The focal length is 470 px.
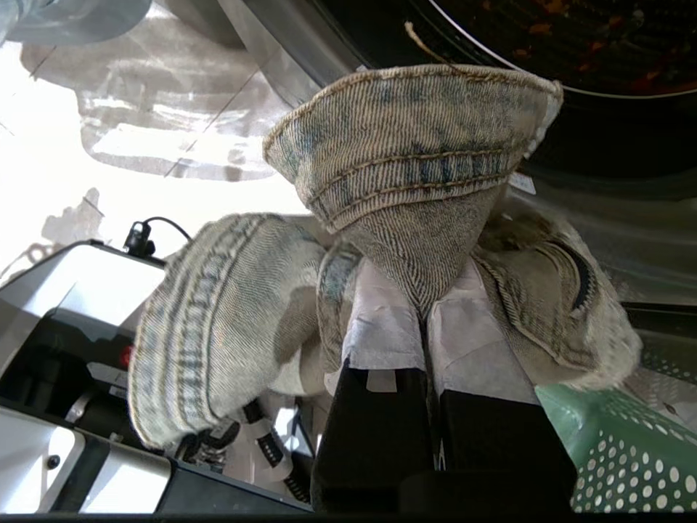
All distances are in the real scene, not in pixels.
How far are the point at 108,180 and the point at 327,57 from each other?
59.3 cm

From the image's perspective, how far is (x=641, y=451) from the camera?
63.2 cm

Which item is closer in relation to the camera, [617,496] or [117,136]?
[617,496]

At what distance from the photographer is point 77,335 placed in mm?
625

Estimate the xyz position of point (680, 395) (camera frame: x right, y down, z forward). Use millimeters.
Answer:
(411, 166, 553)

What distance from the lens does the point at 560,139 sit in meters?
0.42

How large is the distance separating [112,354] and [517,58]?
23.71 inches

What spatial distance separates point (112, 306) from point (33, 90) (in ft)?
1.86

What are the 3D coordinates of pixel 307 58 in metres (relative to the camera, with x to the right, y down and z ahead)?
(-0.042, -0.213, 0.497)

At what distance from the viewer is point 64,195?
35.64 inches

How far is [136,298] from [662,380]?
0.68m

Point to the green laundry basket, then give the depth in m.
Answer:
(635, 458), 0.637 m

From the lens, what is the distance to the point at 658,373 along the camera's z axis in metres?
0.56

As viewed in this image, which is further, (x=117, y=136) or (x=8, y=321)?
(x=117, y=136)

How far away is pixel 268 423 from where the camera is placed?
59.1 centimetres

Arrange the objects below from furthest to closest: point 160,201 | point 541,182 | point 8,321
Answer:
point 160,201 > point 8,321 > point 541,182

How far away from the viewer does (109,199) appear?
0.89 meters

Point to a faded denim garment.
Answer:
(410,146)

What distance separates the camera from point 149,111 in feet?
2.92
